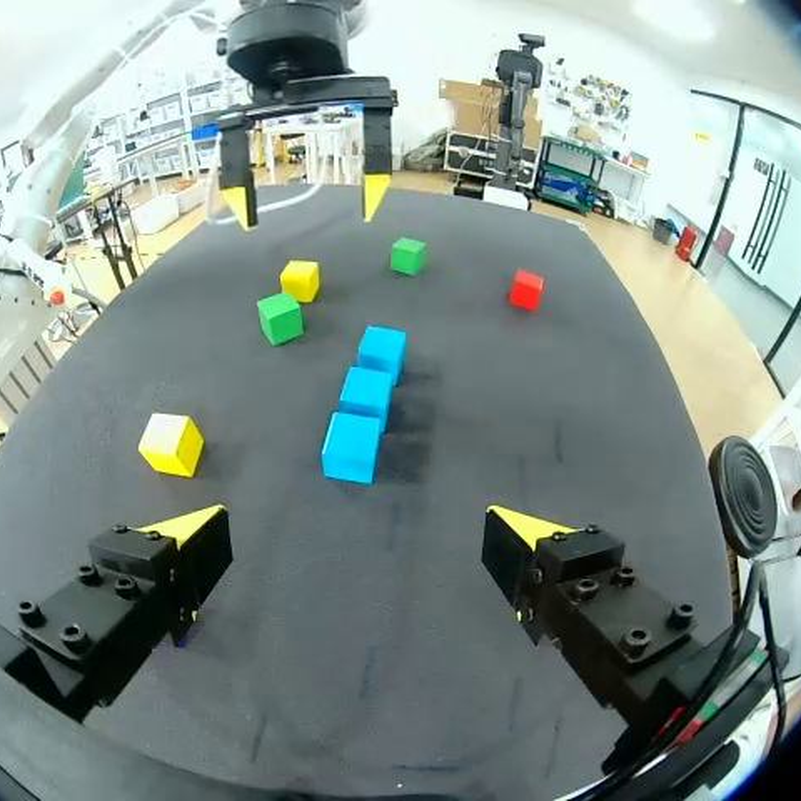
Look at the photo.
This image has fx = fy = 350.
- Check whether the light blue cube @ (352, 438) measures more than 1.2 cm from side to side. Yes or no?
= Yes
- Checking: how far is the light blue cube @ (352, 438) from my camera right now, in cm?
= 20.1
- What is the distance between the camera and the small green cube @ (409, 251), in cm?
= 36.1
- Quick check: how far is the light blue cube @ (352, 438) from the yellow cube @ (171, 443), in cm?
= 11.3
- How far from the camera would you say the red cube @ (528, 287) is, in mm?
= 329
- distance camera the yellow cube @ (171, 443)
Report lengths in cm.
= 19.1
